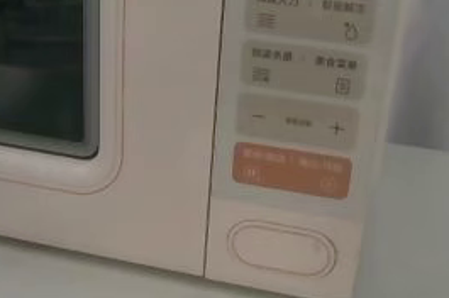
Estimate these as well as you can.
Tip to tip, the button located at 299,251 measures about six centimetres.
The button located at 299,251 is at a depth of thirty-five centimetres.
